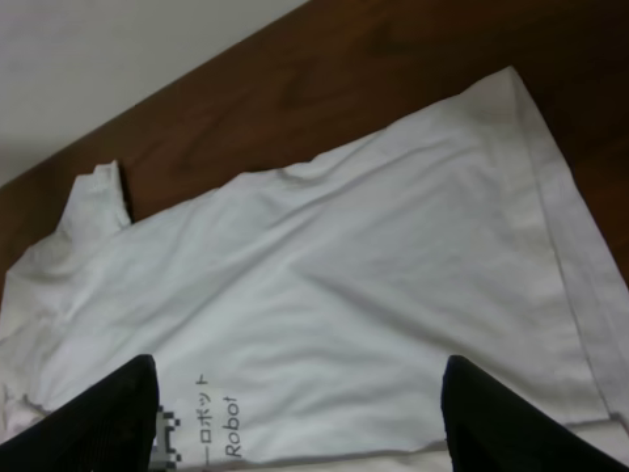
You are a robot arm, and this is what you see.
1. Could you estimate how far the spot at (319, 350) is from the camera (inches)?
13.2 in
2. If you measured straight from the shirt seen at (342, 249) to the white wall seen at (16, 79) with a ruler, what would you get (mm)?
371 mm
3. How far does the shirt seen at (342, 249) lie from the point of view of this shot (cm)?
34.4 cm
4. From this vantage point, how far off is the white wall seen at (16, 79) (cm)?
41.3 cm
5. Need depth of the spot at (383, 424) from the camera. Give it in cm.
30.5 cm
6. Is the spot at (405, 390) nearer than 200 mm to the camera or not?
no
